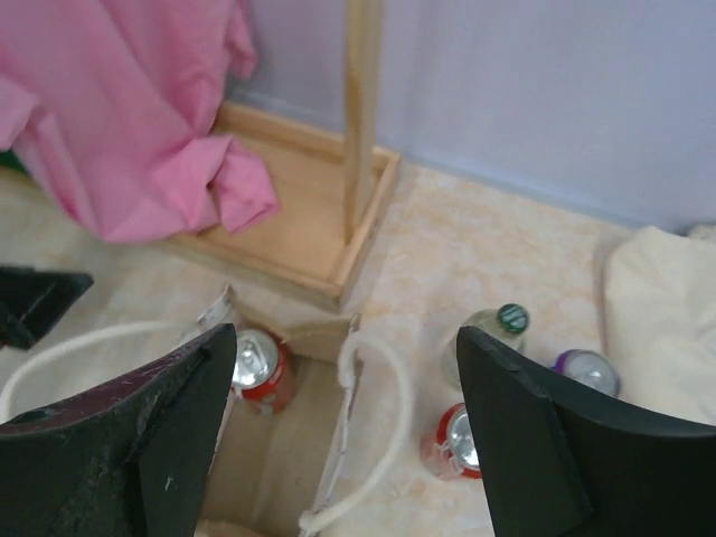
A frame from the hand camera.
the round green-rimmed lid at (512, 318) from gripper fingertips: 26cm
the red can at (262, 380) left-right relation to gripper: left
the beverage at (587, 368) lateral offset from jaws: 22cm right
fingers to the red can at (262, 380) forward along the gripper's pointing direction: 10cm
